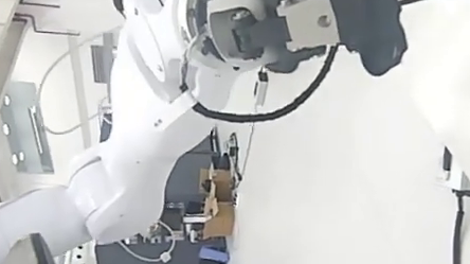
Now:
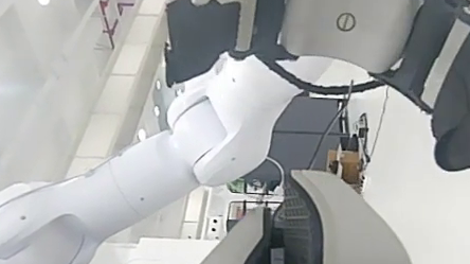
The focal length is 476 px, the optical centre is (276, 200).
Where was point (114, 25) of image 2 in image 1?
out of view
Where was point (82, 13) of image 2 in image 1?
out of view
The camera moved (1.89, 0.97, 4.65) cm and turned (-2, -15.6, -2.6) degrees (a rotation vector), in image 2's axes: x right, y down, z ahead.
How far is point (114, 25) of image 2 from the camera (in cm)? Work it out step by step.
Match in image 1: out of view, so can't triangulate
Depth by eye ≈ 735.3 cm
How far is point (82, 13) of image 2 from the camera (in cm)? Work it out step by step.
Match in image 1: out of view, so can't triangulate
Depth by eye ≈ 685.0 cm
